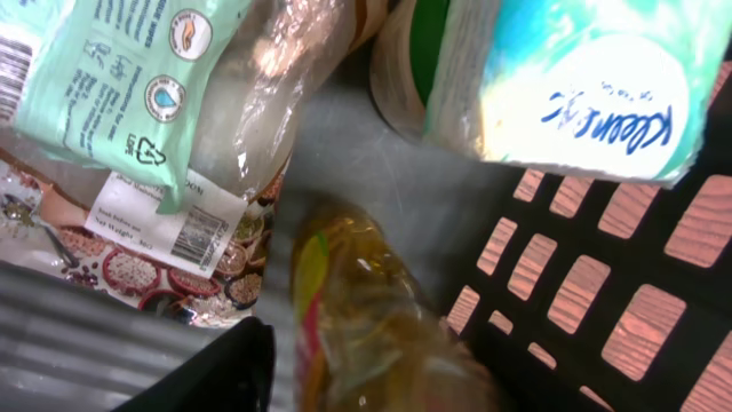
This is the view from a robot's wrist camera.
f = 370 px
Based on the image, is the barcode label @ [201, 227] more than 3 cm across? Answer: No.
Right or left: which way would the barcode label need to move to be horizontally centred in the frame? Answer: Right.
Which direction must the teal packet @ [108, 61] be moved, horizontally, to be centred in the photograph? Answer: Right.
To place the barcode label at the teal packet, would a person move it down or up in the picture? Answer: Up.
